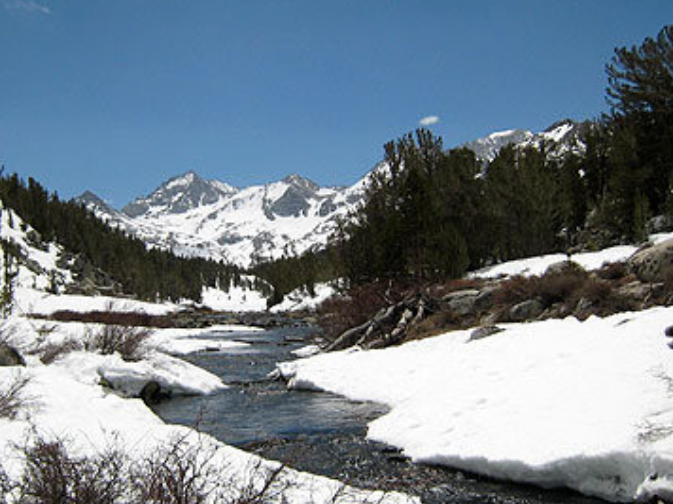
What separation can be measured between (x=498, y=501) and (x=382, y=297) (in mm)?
20566

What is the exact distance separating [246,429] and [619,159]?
34494 mm

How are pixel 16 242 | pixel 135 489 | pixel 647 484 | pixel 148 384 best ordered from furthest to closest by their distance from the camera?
pixel 16 242
pixel 148 384
pixel 647 484
pixel 135 489

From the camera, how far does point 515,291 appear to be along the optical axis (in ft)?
71.9

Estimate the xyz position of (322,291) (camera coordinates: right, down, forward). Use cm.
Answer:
(-217, 537, 7279)

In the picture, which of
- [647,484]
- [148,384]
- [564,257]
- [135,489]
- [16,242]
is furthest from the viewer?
[16,242]

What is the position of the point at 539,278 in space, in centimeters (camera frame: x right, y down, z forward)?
(752, 104, 2169)

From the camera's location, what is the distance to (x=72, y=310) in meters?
41.8

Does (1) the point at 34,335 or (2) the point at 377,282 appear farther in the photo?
(2) the point at 377,282

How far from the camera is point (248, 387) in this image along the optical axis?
18.7m

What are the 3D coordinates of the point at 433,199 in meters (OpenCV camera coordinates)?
(6.21, -3.42, 37.18)

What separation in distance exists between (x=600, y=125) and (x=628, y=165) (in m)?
8.89

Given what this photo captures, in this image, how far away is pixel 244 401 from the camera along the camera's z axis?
1635 cm

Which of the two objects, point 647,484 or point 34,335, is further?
point 34,335

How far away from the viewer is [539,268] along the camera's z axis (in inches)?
1171

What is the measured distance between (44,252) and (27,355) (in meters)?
64.8

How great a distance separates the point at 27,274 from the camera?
56512 mm

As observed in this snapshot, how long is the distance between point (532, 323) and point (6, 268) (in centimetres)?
4135

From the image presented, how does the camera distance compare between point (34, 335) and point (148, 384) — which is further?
point (34, 335)

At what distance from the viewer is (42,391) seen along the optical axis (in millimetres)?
10459

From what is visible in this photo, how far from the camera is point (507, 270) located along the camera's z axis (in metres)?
32.5

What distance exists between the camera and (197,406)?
15682mm

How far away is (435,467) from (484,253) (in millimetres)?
37434
